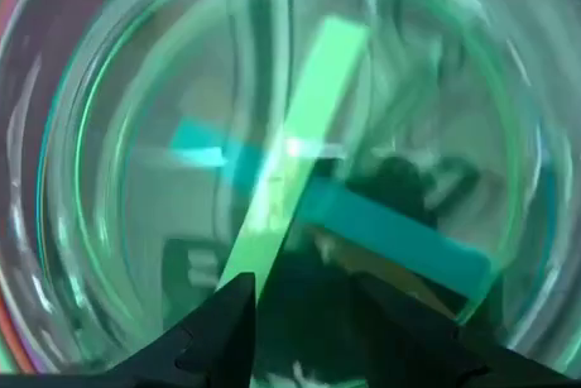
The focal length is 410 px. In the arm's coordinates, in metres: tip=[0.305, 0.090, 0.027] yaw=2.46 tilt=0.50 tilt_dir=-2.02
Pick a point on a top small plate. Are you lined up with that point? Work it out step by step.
Top small plate: at (240, 147)
Where the gripper would land: (307, 295)
Gap right in the picture ≈ -0.024 m
Gap up in the picture ≈ 0.053 m
Picture right, in the arm's axes = (cos(yaw), sin(yaw)) = (cos(2.46), sin(2.46)) = (-0.777, 0.630)
Picture up, in the arm's axes = (-sin(yaw), cos(yaw)) = (-0.630, -0.777)
Move = gap right × picture right + gap up × picture up = -0.024 × (-0.777, 0.630) + 0.053 × (-0.630, -0.777) = (-0.015, -0.056) m
Target = tip + move = (0.305, 0.090) + (-0.015, -0.056) = (0.290, 0.034) m
Distance to move = √((-0.015)² + (-0.056)²) = 0.058 m
Lined up (within 0.02 m)? 0.058 ≥ 0.02, so no
